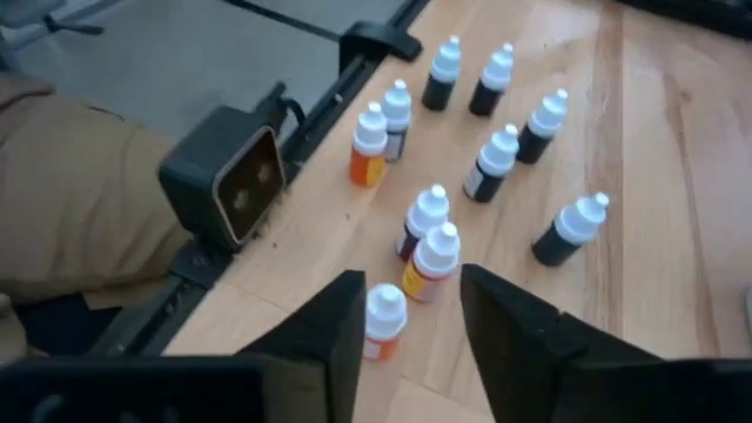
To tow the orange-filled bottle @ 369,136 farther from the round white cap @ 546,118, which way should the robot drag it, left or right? Left.
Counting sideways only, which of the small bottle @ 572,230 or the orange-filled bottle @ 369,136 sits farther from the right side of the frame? The orange-filled bottle.
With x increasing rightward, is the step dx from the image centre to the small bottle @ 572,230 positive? Yes.
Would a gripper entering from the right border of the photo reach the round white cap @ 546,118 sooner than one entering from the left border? Yes.
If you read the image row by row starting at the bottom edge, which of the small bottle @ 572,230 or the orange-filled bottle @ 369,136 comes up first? The small bottle.
